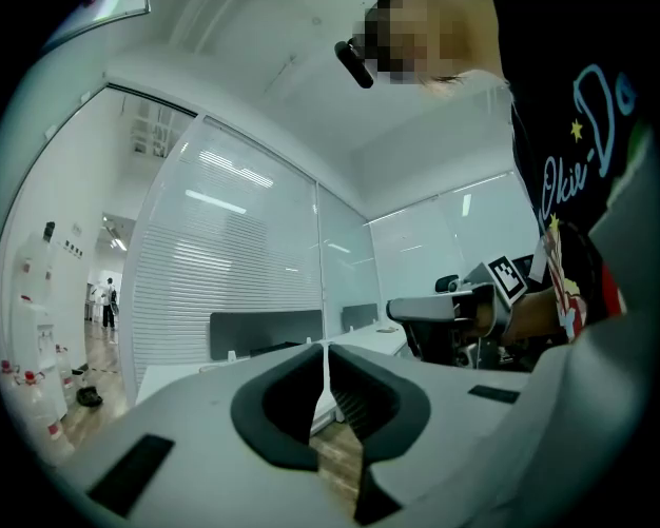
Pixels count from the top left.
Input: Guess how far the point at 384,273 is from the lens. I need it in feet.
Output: 7.4 feet
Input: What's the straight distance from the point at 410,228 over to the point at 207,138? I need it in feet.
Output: 8.0 feet
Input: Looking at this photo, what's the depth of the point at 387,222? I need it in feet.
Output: 7.7 feet
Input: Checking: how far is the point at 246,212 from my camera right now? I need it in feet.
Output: 3.1 feet
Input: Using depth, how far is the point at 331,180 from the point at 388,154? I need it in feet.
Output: 4.5 feet
